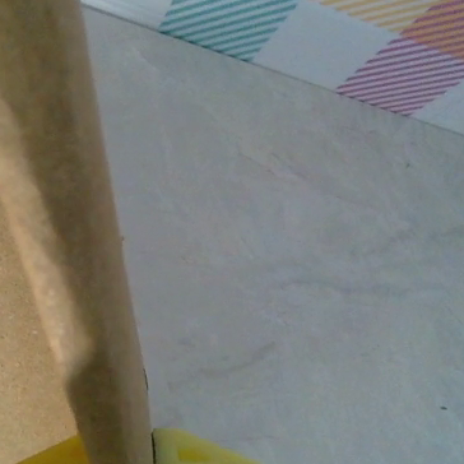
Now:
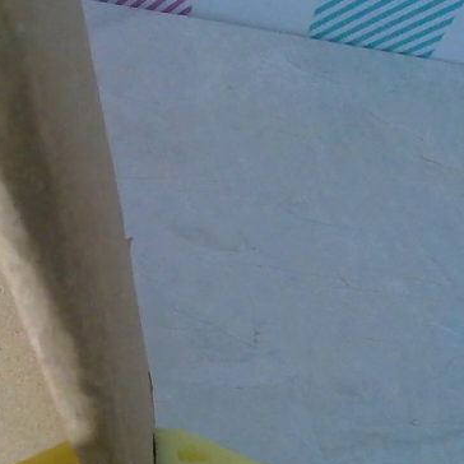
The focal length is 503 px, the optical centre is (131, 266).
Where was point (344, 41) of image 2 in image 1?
[187, 39]
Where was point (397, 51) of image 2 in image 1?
[227, 53]
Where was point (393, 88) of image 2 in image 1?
[222, 89]
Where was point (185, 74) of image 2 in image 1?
hidden
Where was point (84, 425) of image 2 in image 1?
moved
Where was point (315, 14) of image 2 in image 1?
[166, 15]
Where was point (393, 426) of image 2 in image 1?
[213, 363]
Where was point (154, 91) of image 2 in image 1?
hidden
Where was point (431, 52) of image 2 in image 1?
[251, 58]
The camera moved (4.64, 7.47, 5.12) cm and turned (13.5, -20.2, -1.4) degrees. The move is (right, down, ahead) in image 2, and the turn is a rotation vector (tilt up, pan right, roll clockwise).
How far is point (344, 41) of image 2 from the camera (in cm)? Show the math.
Same point in image 1: (187, 39)
Lens distortion: small
Corrected for the turn = (187, 39) rotated by (-13.5, 20.2, 1.4) degrees = (375, 159)
Parallax in y = 159 − 41 = 118 px
Pixels from centre = 159 − 266 = -107 px
Depth = (focal length × move down − pixels from centre × move ahead) ÷ parallax = (503 × 7.47 − (-107) × 5.12) ÷ 118 = (3757.41 − (-547.84)) ÷ 118 = 4305.25 ÷ 118 = 36.5 cm
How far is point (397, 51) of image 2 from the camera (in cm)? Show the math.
Same point in image 1: (227, 53)
Lens distortion: small
Corrected for the turn = (227, 53) rotated by (-13.5, 20.2, 1.4) degrees = (423, 169)
Parallax in y = 169 − 51 = 118 px
Pixels from centre = 169 − 266 = -97 px
Depth = (focal length × move down − pixels from centre × move ahead) ÷ parallax = (503 × 7.47 − (-97) × 5.12) ÷ 118 = (3757.41 − (-496.64)) ÷ 118 = 4254.05 ÷ 118 = 36.1 cm
